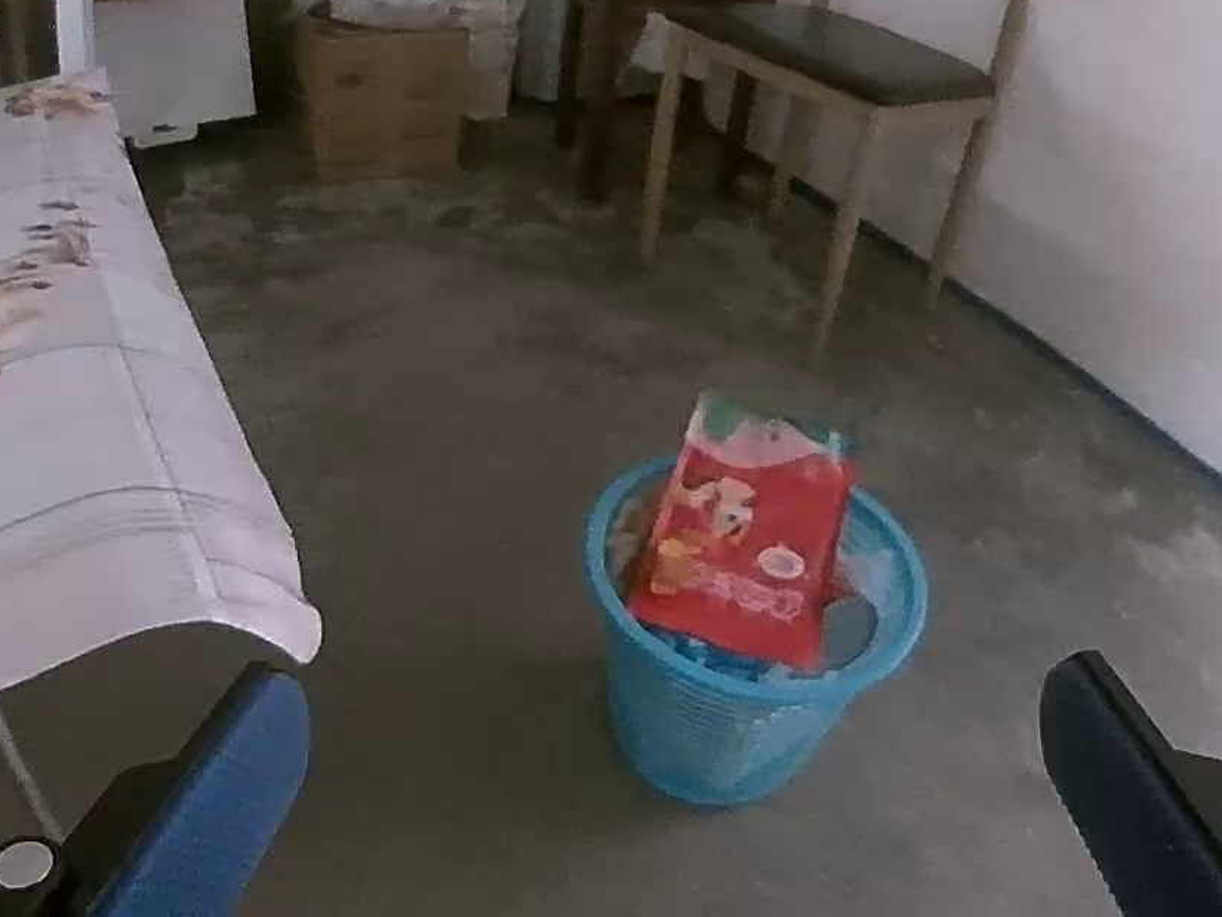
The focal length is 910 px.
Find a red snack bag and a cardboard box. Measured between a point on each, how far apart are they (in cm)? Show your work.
Red snack bag: at (747, 526), depth: about 68.0 cm
Cardboard box: at (376, 92), depth: about 148.5 cm
Offset in the image plane: about 88.5 cm
Depth offset = 148.5 - 68.0 = 80.5 cm
Distance = sqrt(offset in the image plane^2 + depth offset^2) = sqrt(88.5^2 + 80.5^2) = 119.6 cm
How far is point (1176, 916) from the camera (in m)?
0.070
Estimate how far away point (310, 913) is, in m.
0.569
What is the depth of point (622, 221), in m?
1.565
